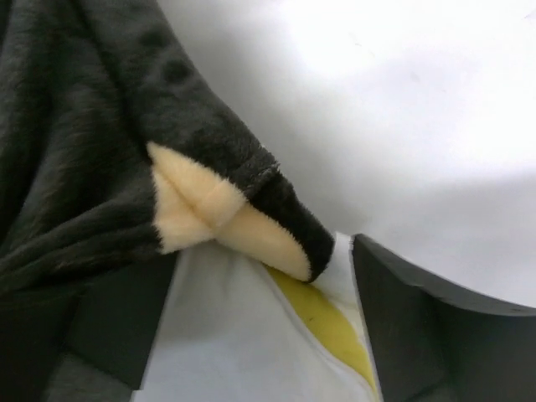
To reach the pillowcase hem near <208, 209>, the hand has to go left.
